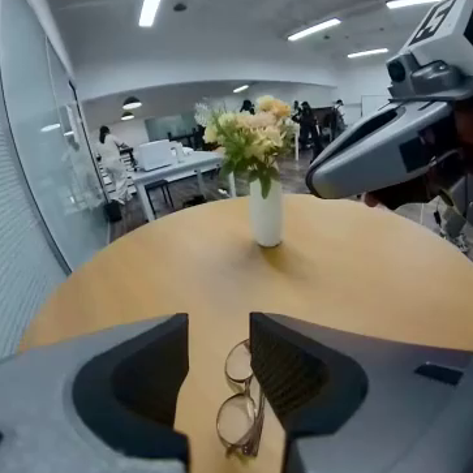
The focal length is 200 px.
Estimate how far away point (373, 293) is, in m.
0.277
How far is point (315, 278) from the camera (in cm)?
34.4
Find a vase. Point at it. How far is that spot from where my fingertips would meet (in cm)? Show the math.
Where the fingertips would meet: at (230, 309), depth ≈ 11.0 cm
Vase: at (266, 214), depth ≈ 42.7 cm
Forward = object depth - fingertip depth = 42.7 - 11.0 = 31.7 cm
Right of the fingertips ≈ 10.1 cm
Down from the fingertips ≈ -6.4 cm
Straight-line distance = √(forward² + right² + down²) = √(31.7² + 10.1² + (-6.4)²) = 33.9 cm
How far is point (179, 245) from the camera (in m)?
0.542
